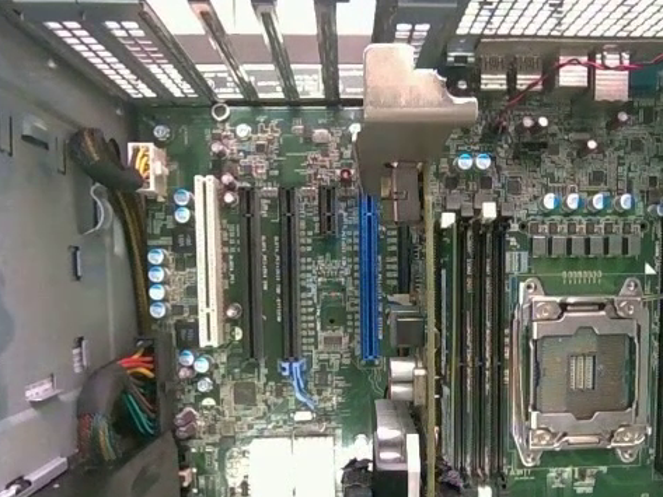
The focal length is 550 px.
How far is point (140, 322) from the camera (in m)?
0.29
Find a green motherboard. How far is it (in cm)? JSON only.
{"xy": [304, 381], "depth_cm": 29.5}
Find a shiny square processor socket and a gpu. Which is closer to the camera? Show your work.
Shiny square processor socket: at (582, 367), depth ≈ 30.0 cm
Gpu: at (398, 464), depth ≈ 13.4 cm
Depths: 13.4 < 30.0
Closer to the camera: gpu
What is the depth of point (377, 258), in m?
0.29
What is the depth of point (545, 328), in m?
0.29
